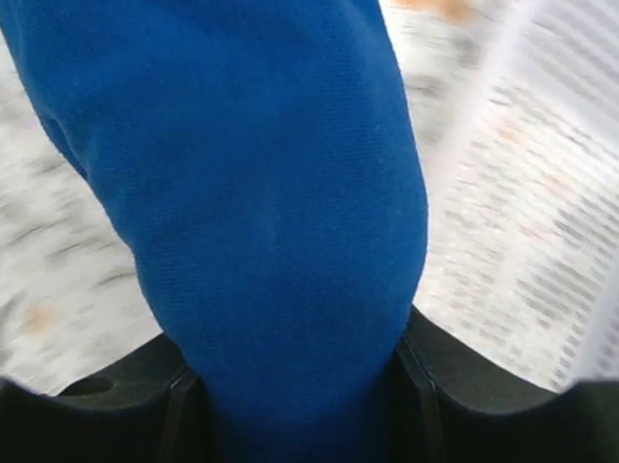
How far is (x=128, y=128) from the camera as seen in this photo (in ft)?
0.28

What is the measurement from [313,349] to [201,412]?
20mm

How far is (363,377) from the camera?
94 millimetres

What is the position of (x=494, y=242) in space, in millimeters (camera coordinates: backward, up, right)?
(-416, -8, 141)

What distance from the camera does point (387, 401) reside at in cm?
9.9

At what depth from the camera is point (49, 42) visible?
0.08m

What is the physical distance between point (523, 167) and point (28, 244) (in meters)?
0.35

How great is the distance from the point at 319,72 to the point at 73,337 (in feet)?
0.96

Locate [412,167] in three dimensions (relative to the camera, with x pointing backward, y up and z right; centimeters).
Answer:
(-9.7, 1.1, 1.8)

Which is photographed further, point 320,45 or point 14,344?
point 14,344

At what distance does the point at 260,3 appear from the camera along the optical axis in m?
0.08

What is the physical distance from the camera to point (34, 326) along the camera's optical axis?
319mm

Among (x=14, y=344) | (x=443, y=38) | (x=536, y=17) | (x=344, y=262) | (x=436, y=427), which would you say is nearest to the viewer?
(x=436, y=427)

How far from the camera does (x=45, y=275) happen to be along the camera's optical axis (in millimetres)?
320

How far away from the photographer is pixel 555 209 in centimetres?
43.4

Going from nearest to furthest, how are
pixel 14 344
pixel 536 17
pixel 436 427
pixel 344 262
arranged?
pixel 436 427, pixel 344 262, pixel 14 344, pixel 536 17

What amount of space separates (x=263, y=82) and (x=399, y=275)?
40mm

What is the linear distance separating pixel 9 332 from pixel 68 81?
279mm

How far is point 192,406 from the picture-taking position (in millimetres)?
76

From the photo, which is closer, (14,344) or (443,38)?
(14,344)

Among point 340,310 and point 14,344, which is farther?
point 14,344

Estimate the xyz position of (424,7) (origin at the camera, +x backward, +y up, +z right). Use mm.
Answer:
(-397, 166, 85)

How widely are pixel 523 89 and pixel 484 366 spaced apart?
15.40 inches
